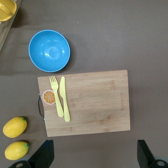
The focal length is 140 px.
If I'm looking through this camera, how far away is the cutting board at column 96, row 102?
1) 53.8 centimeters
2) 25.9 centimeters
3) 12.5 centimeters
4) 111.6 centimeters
1) 53.8 centimeters

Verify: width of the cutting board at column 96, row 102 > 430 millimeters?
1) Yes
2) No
2) No

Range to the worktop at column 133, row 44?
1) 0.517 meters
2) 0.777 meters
1) 0.517 meters

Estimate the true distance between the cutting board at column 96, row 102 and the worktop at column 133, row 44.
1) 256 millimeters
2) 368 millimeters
1) 256 millimeters

